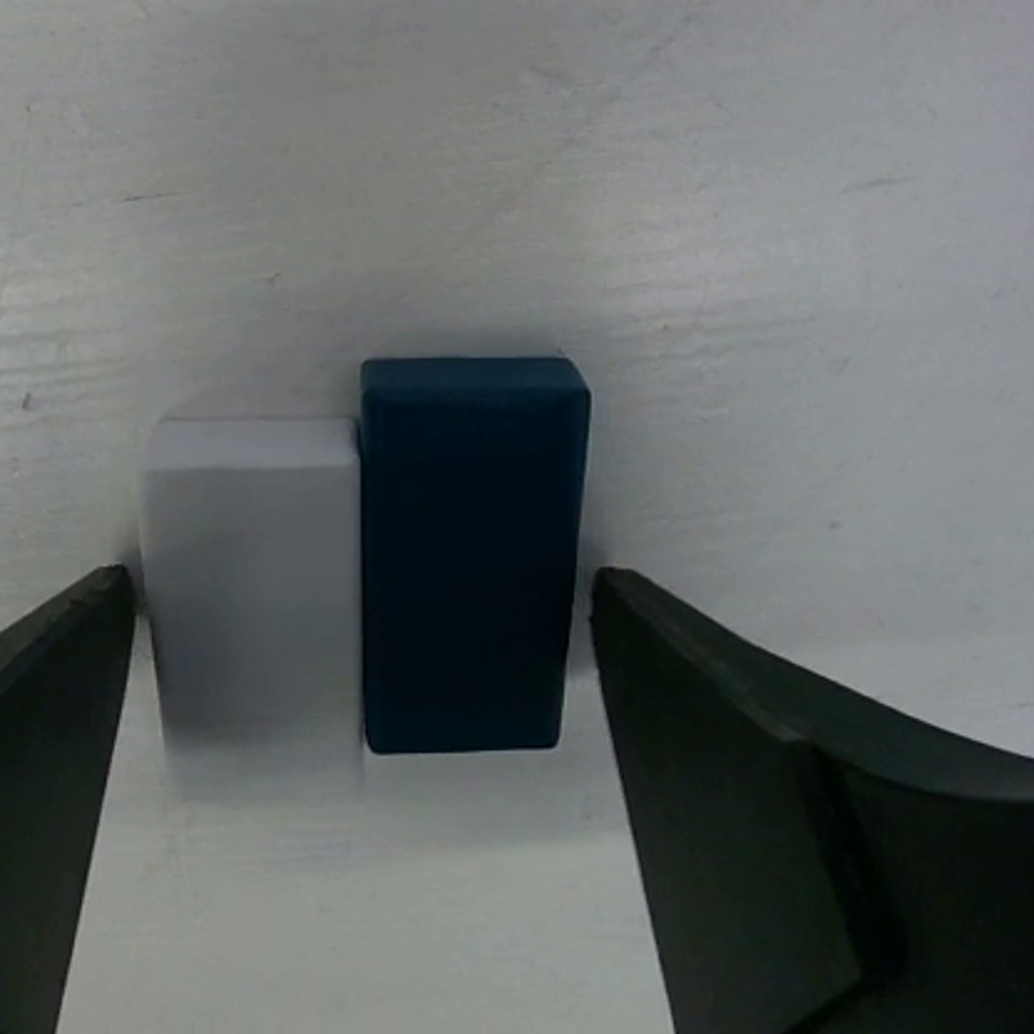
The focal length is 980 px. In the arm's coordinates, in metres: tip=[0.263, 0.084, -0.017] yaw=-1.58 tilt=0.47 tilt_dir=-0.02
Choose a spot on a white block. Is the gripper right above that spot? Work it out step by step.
White block: at (252, 500)
Where the gripper would land: (371, 570)
Gap right in the image ≈ -0.015 m
Gap up in the image ≈ 0.019 m
Image right, in the arm's axes = (cos(yaw), sin(yaw)) = (cos(-1.58), sin(-1.58)) = (-0.009, -1.000)
Image up, in the arm's axes = (-sin(yaw), cos(yaw)) = (1.000, -0.009)
Move = gap right × image right + gap up × image up = -0.015 × (-0.009, -1.000) + 0.019 × (1.000, -0.009) = (0.019, 0.015) m
Target = tip + move = (0.263, 0.084) + (0.019, 0.015) = (0.282, 0.099) m
Distance to move = √(0.019² + 0.015²) = 0.024 m
Lined up (within 0.02 m)? 0.024 ≥ 0.02, so no
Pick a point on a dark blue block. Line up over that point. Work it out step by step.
Dark blue block: at (473, 443)
Where the gripper would land: (371, 570)
Gap right in the image ≈ 0.014 m
Gap up in the image ≈ 0.026 m
Image right, in the arm's axes = (cos(yaw), sin(yaw)) = (cos(-1.58), sin(-1.58)) = (-0.009, -1.000)
Image up, in the arm's axes = (-sin(yaw), cos(yaw)) = (1.000, -0.009)
Move = gap right × image right + gap up × image up = 0.014 × (-0.009, -1.000) + 0.026 × (1.000, -0.009) = (0.026, -0.014) m
Target = tip + move = (0.263, 0.084) + (0.026, -0.014) = (0.289, 0.070) m
Distance to move = √(0.026² + (-0.014)²) = 0.030 m
Lined up before moving (within 0.02 m)? 0.030 ≥ 0.02, so no
